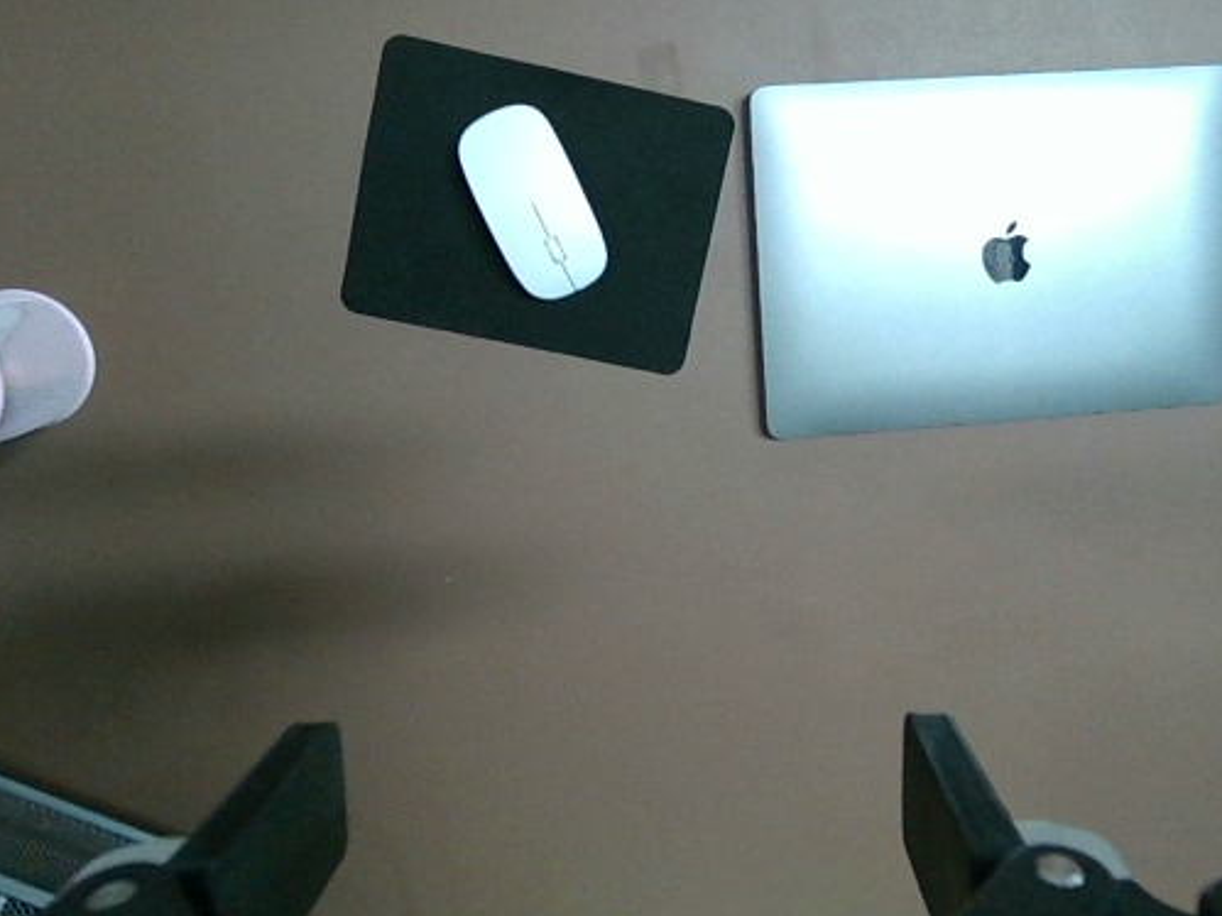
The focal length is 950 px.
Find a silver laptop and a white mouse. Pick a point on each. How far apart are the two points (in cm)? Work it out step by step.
Silver laptop: at (988, 248), depth ≈ 57.6 cm
White mouse: at (525, 187), depth ≈ 53.8 cm
Offset across the image ≈ 27.6 cm
Depth offset = 57.6 − 53.8 = 3.8 cm
Distance = √(offset across the image² + depth offset²) = √(27.6² + 3.8²) = 27.9 cm
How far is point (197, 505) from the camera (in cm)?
57.0
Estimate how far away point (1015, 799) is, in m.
0.643
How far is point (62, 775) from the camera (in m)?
0.587
